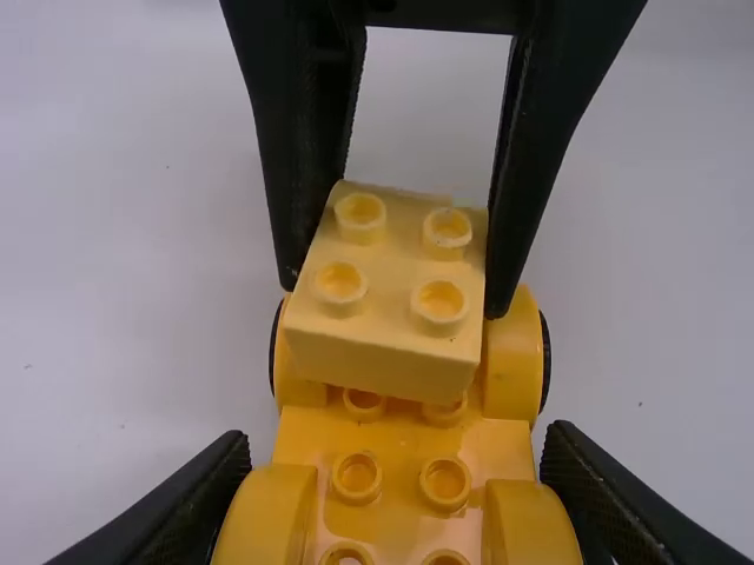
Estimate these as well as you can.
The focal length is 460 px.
Operator: Is 3 in more than the distance from the fingertips to the pale yellow block at (389, 284)? Answer in JSON.
Robot: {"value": true}
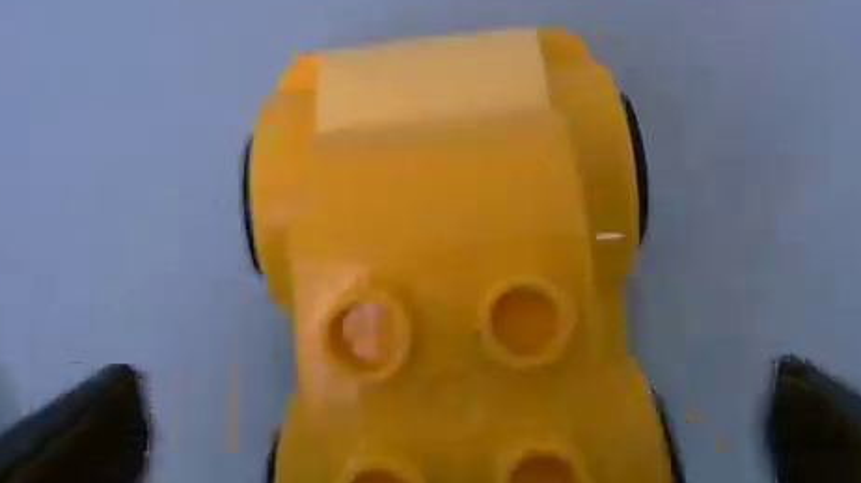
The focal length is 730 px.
Operator: Is 0.6 in more than the distance from the fingertips to the yellow taxi at (437, 220)? Answer in JSON.
Robot: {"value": false}
